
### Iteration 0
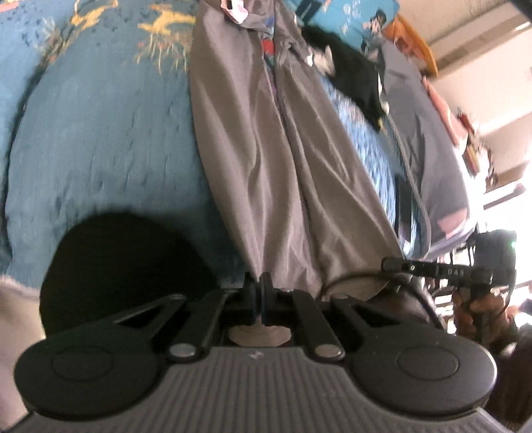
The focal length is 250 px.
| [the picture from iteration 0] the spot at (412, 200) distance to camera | 57.9 centimeters |

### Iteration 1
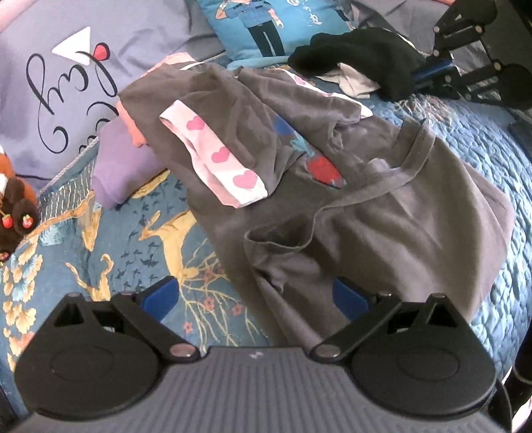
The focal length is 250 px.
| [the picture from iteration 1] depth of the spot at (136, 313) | 7.9 centimeters |
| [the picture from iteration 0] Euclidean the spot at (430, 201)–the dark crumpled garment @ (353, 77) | 42.1 centimeters |
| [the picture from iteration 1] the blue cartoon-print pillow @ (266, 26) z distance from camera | 42.6 centimeters |
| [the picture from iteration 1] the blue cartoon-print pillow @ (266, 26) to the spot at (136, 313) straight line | 57.1 centimeters |
